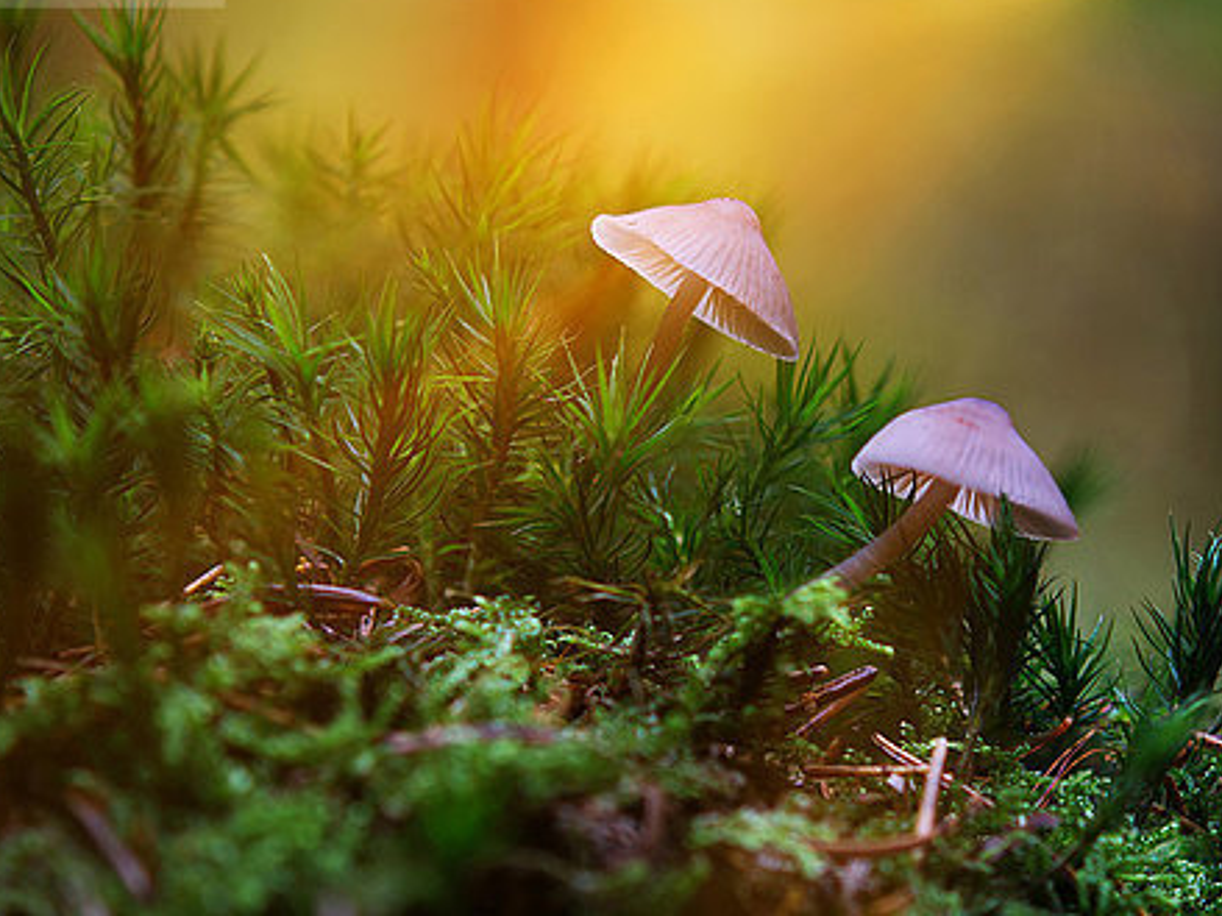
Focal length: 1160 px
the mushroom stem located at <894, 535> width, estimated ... 0.3 centimetres
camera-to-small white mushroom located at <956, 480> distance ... 11.5 centimetres
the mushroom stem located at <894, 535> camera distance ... 11.8 centimetres
